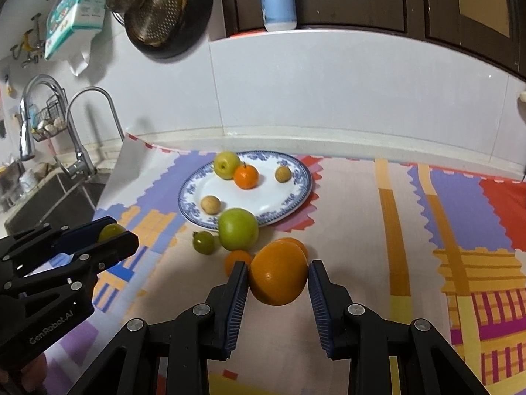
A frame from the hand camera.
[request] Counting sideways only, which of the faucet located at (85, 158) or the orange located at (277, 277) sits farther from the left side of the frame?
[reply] the orange
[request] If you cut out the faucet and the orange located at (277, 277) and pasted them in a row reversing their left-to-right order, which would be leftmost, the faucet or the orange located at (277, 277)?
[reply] the orange
